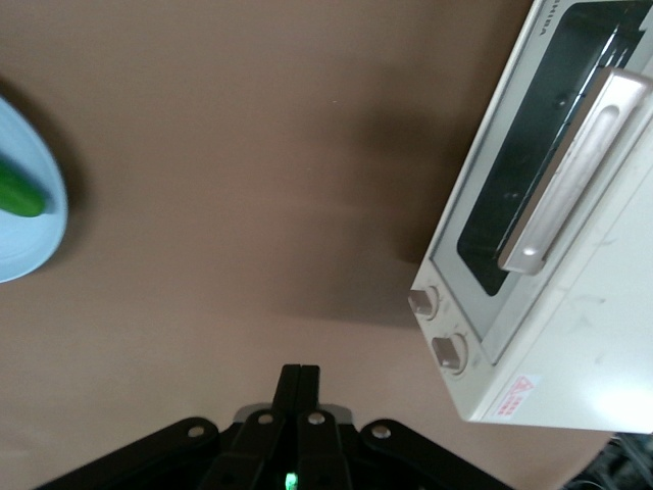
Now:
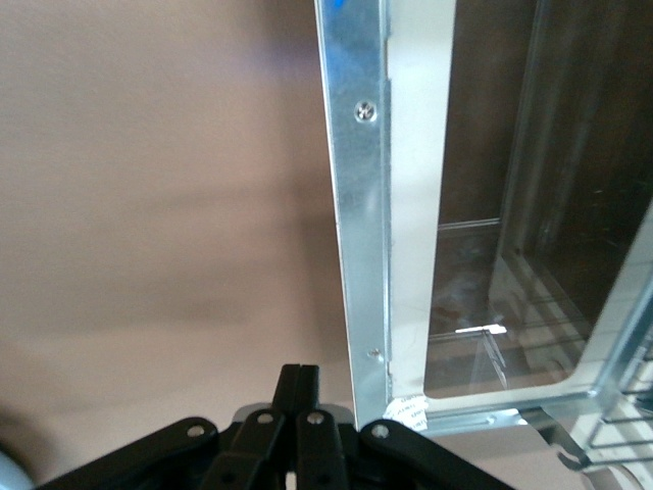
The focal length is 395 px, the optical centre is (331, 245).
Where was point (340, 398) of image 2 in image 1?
[284, 223]
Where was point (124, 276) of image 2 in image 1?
[205, 80]
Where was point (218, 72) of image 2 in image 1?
out of view
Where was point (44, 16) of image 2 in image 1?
out of view
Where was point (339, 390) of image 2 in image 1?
[286, 215]
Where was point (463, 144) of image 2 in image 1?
[390, 72]
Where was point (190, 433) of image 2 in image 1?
on the gripper
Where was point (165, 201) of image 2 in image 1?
[248, 45]
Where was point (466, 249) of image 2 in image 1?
[380, 134]
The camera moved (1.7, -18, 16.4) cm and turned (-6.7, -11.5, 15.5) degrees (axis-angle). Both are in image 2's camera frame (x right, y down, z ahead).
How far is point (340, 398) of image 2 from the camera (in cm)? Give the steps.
Same point in image 1: (284, 223)
Lens distortion: small
Without the rotation = (284, 223) rotated by (6.7, 11.5, -15.5) degrees = (352, 180)
Shift in y = 180 - 398 = -218 px
Pixels from centre = 180 - 245 = -65 px
Depth = (focal length * move down - pixels from centre * move ahead) / shift = (395 * (-18) - (-65) * 16.4) / (-218) = (-7110 - (-1066)) / (-218) = -6044 / (-218) = 27.7 cm
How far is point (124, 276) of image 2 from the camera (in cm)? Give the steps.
Same point in image 1: (205, 80)
Lens distortion: small
Without the rotation = (205, 80) rotated by (6.7, 11.5, -15.5) degrees = (238, 64)
Shift in y = 64 - 276 = -212 px
Pixels from centre = 64 - 245 = -181 px
Depth = (focal length * move down - pixels from centre * move ahead) / shift = (395 * (-18) - (-181) * 16.4) / (-212) = (-7110 - (-2968.4)) / (-212) = -4141.6 / (-212) = 19.5 cm
